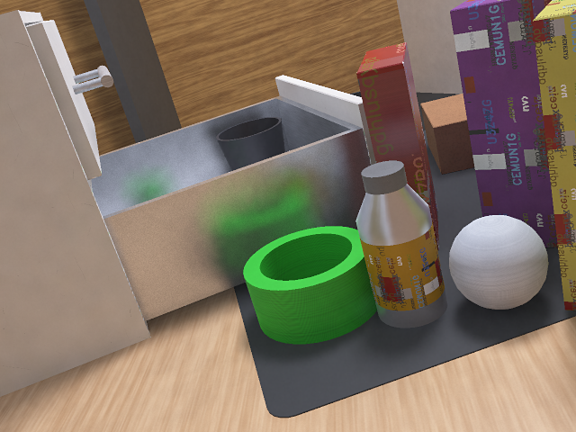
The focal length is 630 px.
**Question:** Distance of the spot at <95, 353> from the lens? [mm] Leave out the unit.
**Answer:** 538

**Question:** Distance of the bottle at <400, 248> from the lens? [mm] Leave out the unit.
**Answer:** 437

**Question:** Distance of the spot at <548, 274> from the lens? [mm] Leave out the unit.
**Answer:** 479

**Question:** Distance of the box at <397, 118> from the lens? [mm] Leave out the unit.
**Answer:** 514

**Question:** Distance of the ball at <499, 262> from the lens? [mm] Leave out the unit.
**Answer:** 417

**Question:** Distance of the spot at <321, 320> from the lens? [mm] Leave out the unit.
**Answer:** 468

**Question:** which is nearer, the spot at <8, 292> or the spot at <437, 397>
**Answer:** spot at <437, 397>

